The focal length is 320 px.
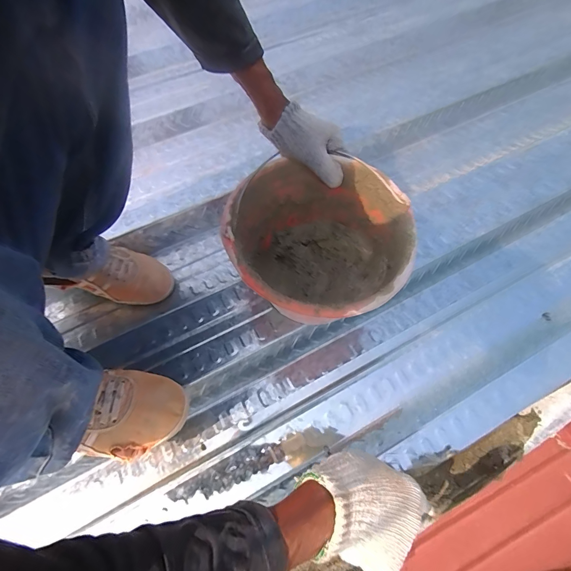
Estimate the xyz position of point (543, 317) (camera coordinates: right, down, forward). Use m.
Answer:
(0.443, 0.055, 0.555)

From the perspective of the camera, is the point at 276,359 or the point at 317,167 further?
the point at 276,359

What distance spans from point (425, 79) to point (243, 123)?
0.480 m

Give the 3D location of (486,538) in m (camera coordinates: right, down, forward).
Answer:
(1.182, 1.487, 1.895)

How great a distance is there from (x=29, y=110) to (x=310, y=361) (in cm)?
47.3

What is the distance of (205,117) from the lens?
0.817 meters

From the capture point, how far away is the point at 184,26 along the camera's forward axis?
0.369 metres

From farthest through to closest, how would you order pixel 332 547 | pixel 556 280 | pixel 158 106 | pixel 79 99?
pixel 158 106 → pixel 556 280 → pixel 79 99 → pixel 332 547

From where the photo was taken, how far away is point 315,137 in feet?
1.440

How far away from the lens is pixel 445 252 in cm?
56.6

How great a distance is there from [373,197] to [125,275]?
427mm

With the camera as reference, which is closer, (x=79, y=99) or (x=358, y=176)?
(x=79, y=99)

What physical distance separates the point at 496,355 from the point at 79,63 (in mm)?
681

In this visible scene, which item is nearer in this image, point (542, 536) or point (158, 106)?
point (158, 106)

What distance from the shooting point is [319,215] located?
1.710ft

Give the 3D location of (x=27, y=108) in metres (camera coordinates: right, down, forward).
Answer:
(-0.258, -0.177, 0.323)

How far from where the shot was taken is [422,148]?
29.78 inches

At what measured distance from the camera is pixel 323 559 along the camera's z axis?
0.277 metres

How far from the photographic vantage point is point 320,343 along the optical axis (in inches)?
21.31

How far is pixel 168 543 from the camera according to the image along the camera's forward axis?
0.258 meters

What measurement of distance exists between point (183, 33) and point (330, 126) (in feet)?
0.688

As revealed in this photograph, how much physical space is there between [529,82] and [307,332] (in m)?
0.849

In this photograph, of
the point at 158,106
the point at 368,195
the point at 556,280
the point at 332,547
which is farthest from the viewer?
the point at 158,106
